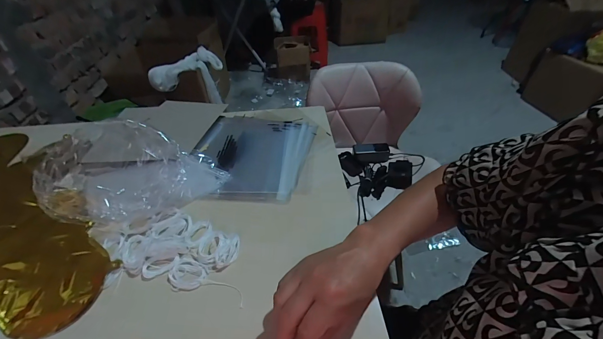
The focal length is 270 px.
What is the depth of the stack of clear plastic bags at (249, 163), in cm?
52.8
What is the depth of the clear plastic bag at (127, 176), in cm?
41.3
